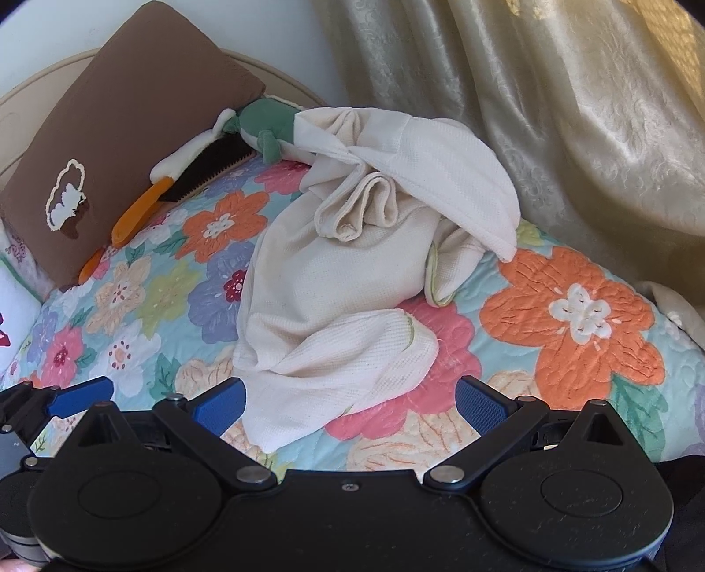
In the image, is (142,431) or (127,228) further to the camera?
(127,228)

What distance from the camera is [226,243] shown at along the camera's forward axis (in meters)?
0.440

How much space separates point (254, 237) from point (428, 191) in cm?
27.0

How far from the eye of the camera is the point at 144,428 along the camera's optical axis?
2.94 inches

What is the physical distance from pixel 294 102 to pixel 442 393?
895 mm

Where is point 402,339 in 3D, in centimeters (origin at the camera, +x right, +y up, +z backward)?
(3.8, -2.5, -23.1)

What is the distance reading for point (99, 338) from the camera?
1.367 feet

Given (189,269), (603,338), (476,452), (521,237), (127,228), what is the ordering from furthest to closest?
(127,228)
(189,269)
(521,237)
(603,338)
(476,452)

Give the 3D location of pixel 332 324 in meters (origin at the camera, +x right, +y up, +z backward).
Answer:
(-0.013, -0.015, -0.254)

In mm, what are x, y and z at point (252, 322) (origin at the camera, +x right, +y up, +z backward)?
(-82, -15, -272)

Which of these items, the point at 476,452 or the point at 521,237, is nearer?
the point at 476,452

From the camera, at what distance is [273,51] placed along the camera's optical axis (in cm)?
70.5

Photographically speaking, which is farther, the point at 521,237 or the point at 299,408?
the point at 521,237

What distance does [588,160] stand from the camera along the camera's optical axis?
0.931ft

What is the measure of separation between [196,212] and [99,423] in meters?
0.550

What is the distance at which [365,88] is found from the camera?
0.706m

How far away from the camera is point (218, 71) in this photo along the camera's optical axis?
0.495 meters

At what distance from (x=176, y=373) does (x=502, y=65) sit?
2.033 ft

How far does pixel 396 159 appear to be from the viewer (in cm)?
24.8

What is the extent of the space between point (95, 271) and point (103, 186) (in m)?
0.175

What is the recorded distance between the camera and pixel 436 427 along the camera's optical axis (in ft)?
0.723

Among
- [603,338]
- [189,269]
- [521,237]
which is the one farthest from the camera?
[189,269]

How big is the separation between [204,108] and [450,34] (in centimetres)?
49.5
